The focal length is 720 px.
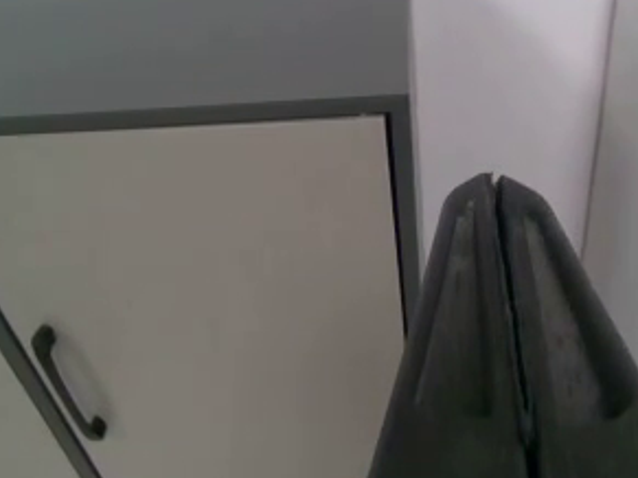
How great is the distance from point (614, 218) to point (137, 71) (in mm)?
410

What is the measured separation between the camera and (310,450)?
1.735 ft

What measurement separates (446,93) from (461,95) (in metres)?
0.014

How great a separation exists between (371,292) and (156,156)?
5.43 inches

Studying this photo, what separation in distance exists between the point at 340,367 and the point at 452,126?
0.942ft

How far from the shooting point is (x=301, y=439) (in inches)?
20.52

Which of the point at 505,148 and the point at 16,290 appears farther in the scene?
the point at 505,148

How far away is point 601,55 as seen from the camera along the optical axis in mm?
594

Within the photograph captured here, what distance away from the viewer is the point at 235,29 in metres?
0.422

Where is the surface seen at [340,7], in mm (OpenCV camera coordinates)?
(13, -136, 429)

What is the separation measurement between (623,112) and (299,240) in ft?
1.025

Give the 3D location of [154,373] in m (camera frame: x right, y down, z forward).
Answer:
(-0.102, 0.086, 0.485)

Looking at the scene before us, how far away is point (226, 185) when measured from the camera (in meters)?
0.382

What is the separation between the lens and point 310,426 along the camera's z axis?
20.10 inches

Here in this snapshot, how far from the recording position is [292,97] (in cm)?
35.1

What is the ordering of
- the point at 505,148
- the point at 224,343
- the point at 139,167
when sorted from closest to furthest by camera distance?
the point at 139,167 < the point at 224,343 < the point at 505,148

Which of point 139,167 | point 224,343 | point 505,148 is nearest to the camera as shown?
point 139,167

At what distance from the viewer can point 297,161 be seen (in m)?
0.368

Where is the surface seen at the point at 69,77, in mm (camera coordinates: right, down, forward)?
(-127, -83, 399)

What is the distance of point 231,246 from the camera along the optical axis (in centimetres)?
40.8

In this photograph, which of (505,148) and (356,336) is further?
(505,148)

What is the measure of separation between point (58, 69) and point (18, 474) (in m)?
0.323

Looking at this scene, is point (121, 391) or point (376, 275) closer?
point (376, 275)
